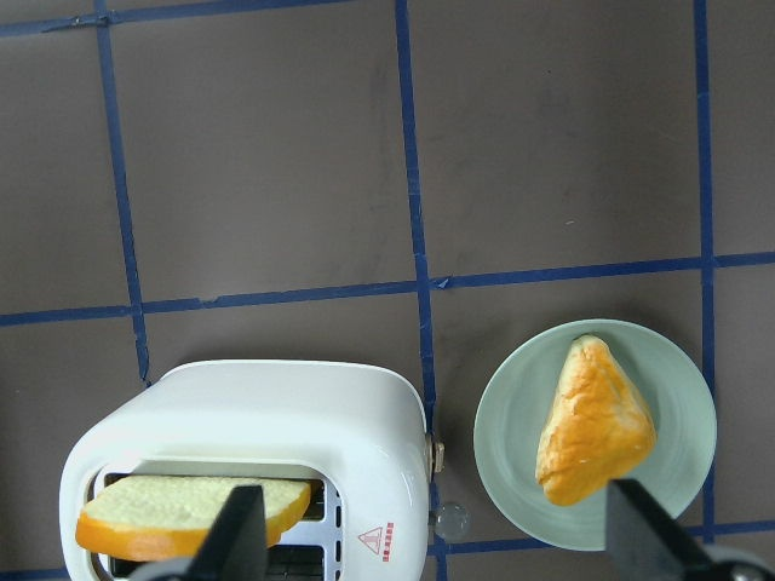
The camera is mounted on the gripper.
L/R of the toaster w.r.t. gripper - Left.
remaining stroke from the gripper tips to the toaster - 178 millimetres.
